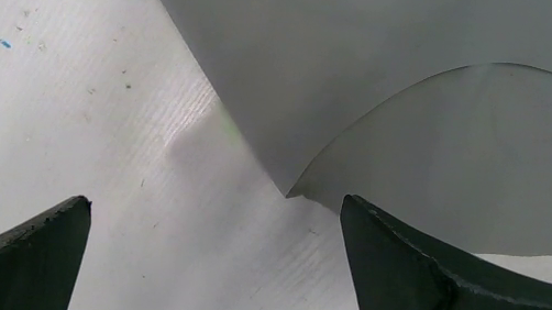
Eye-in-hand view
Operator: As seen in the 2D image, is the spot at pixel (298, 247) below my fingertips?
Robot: Yes
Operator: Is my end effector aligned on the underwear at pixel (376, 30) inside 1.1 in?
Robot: No
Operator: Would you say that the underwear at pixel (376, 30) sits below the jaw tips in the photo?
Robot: No
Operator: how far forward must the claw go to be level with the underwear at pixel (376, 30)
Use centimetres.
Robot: Roughly 5.9 cm
